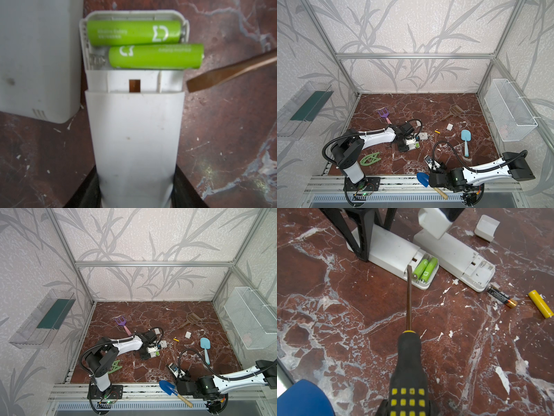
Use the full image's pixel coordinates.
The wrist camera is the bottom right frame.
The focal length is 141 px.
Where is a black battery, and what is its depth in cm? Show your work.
Location: (502, 296)
Endpoints: (488, 287), (515, 306)
Size in pixels = sqrt((515 - 488)**2 + (306 - 287)**2) = 33 px
Physical size ~ 4.5 cm
Depth = focal length * physical size / size in pixels = 141 * 4.5 / 33 = 19.2 cm
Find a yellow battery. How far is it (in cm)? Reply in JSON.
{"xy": [540, 304], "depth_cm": 20.8}
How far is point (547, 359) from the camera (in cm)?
18.1
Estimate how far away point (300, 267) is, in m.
0.181
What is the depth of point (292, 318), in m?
0.154
